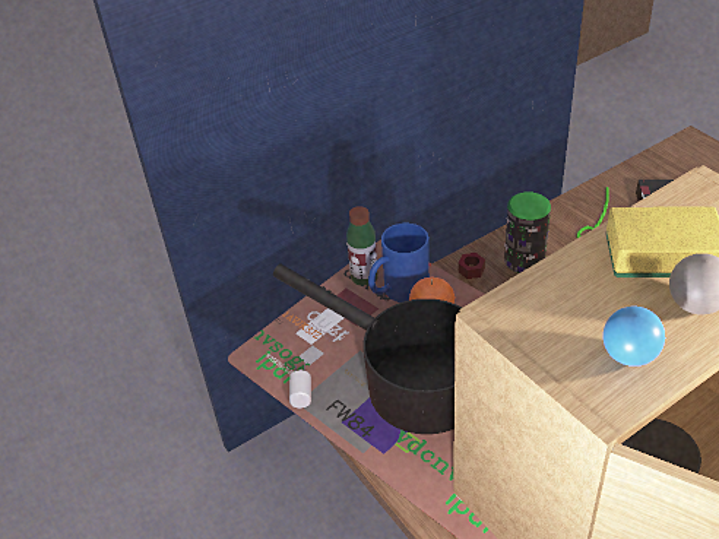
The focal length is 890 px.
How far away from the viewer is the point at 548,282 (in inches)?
36.90

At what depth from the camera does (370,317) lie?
124.2 cm

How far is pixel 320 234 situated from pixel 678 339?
957mm

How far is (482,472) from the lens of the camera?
3.395 ft

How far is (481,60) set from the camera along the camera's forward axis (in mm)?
1720

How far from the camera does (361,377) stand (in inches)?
50.71

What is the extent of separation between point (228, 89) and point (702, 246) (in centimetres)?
80.6

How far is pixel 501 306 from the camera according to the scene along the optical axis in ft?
3.009

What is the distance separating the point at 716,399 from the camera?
1.198 meters

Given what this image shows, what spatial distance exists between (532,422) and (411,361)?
430mm

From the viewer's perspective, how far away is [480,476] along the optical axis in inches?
41.24

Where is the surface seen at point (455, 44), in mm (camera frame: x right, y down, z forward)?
(179, -421, 1656)

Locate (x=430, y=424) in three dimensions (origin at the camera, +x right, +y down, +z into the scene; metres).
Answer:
(0.095, 0.209, 1.191)

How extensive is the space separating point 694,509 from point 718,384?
469 mm

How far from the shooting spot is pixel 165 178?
4.749 ft

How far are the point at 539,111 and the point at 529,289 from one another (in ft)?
3.506

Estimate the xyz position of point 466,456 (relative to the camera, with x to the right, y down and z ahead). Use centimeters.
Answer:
(12.8, 22.3, 105.2)
